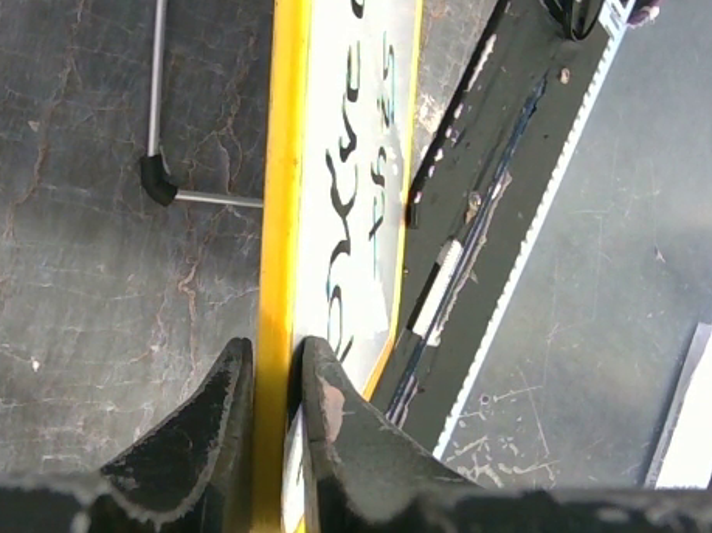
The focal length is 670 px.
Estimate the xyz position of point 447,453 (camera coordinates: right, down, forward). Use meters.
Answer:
(0.064, 0.134, 0.489)

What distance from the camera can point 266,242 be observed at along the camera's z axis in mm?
122

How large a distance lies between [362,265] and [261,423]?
10.0cm

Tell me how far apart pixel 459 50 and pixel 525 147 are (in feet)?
0.306

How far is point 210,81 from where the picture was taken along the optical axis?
328 millimetres

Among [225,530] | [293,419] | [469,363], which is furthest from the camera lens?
[469,363]

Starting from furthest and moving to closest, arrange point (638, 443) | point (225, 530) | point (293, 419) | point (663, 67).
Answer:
1. point (638, 443)
2. point (663, 67)
3. point (293, 419)
4. point (225, 530)

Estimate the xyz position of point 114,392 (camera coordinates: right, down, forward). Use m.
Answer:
(-0.118, 0.061, 0.315)

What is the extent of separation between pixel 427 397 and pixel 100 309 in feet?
0.792

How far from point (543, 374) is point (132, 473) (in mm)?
514

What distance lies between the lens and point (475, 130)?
46.5 cm

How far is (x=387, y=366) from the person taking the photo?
0.438 metres

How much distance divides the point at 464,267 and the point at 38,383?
28.8 cm

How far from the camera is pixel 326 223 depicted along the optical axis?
0.155 meters

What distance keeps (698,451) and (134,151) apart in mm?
702

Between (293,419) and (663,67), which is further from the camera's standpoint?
(663,67)

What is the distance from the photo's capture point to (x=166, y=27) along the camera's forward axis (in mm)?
309

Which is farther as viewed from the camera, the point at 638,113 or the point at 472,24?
the point at 638,113

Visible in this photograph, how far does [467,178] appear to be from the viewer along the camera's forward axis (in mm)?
465

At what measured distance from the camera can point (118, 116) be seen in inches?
11.78

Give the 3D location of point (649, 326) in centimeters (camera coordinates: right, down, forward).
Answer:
(27.3, 5.6, 66.2)

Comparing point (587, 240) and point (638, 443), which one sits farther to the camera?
point (638, 443)

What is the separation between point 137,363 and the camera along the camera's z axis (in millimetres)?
322
